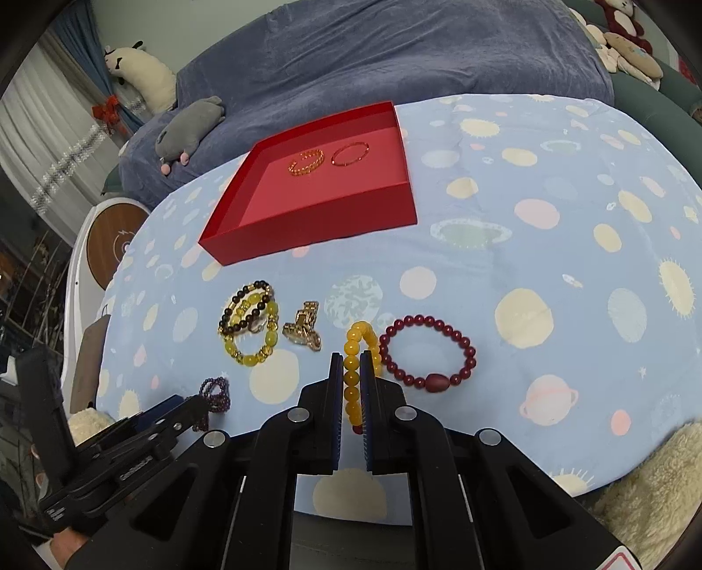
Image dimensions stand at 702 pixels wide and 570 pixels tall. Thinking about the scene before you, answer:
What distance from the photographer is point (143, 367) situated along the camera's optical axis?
0.904 ft

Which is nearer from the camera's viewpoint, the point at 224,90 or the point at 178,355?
the point at 178,355

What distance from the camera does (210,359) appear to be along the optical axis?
0.797 feet

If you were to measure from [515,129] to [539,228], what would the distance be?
210 millimetres

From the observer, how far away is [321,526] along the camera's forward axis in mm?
137

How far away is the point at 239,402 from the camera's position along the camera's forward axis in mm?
208

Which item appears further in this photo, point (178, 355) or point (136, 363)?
point (136, 363)

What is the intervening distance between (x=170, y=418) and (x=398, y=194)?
0.248 m

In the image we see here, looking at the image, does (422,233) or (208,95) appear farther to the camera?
(208,95)

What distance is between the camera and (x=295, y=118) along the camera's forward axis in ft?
2.595

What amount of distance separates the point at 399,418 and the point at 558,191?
287mm

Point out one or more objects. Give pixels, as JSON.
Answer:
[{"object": "amber-yellow bead bracelet", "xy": [358, 368]}]

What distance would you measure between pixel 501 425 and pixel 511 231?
162mm

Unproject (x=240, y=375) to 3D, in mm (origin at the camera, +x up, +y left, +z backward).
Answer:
(-71, 100, -222)

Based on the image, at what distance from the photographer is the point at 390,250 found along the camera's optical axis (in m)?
0.239

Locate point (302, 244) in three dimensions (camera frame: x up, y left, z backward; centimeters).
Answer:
(5.3, 5.2, -27.7)

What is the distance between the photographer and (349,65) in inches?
33.66

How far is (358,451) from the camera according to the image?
16.0 centimetres
